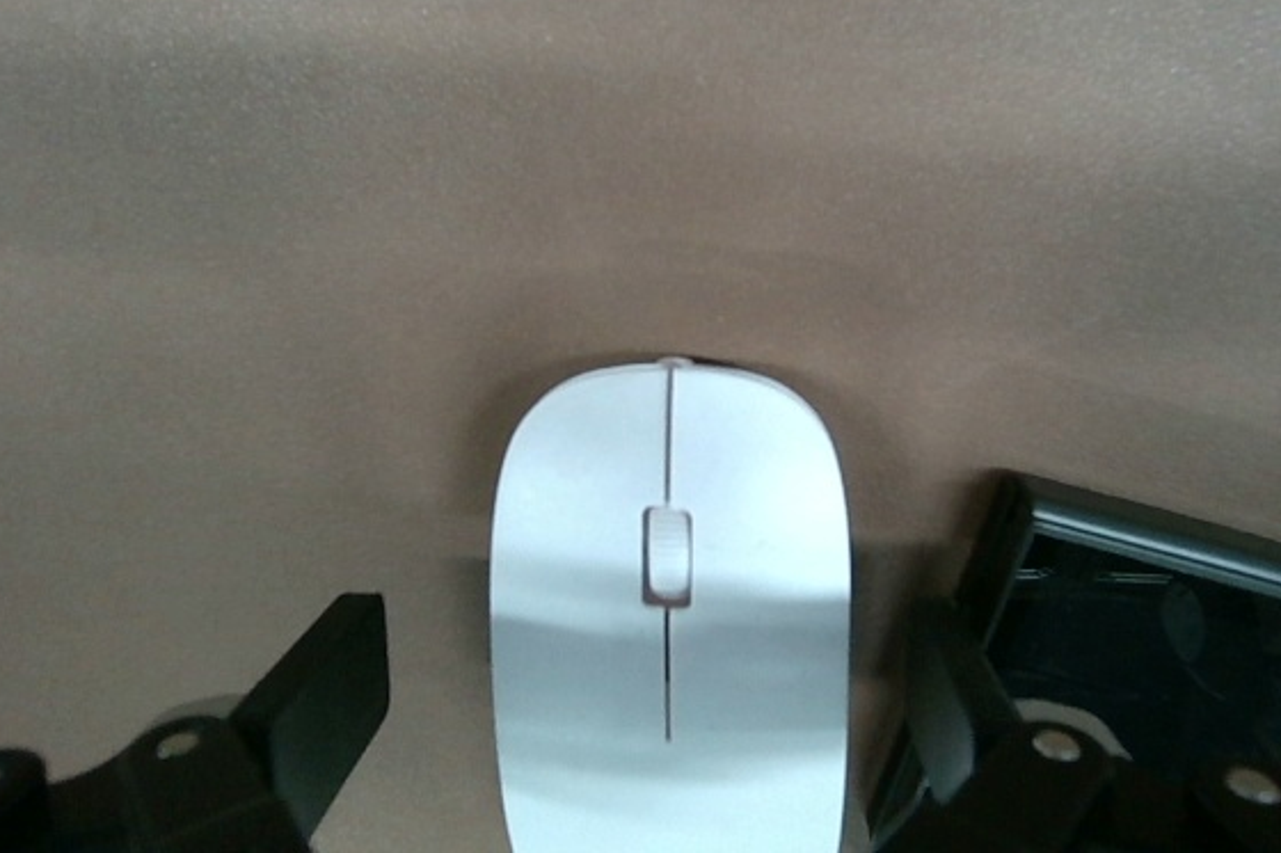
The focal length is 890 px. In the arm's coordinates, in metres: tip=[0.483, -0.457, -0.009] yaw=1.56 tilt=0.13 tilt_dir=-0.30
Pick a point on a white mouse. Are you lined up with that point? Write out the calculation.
White mouse: at (669, 616)
Where the gripper would land: (647, 649)
Error right in the picture: about 0.007 m
Error up in the picture: about 0.022 m
Picture right, in the arm's axes = (cos(yaw), sin(yaw)) = (cos(1.56), sin(1.56)) = (0.011, 1.000)
Picture up, in the arm's axes = (-sin(yaw), cos(yaw)) = (-1.000, 0.011)
Move = error right * picture right + error up * picture up = 0.007 * (0.011, 1.000) + 0.022 * (-1.000, 0.011) = (-0.022, 0.007) m
Target = tip + move = (0.483, -0.457) + (-0.022, 0.007) = (0.461, -0.450) m
Distance to move = sqrt((-0.022)^2 + 0.007^2) = 0.023 m
Lined up (within 0.02 m)? 0.023 >= 0.02, so no
